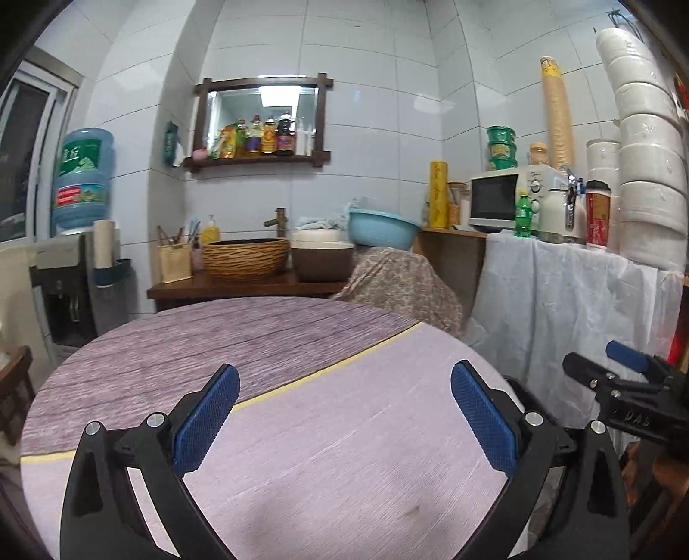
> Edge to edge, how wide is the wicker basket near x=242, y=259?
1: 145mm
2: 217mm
1: 145mm
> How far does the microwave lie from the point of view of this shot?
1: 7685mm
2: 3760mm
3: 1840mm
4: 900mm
4: 900mm
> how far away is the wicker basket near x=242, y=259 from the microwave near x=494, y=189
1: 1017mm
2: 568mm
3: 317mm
1: 1017mm
